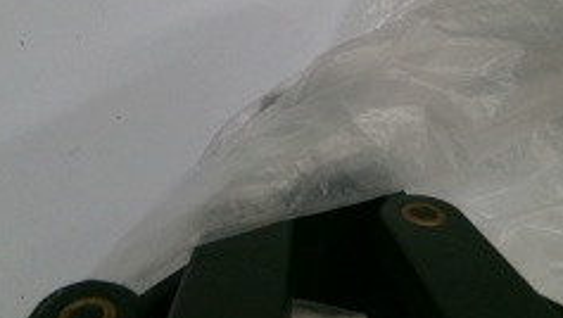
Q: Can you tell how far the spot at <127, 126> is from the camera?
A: 0.106 m
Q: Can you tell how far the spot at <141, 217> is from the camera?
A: 0.102 m
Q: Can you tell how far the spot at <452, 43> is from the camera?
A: 0.105 m
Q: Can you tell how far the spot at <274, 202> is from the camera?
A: 0.079 m
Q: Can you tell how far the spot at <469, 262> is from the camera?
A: 0.066 m
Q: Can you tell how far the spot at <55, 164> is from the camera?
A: 0.100 m
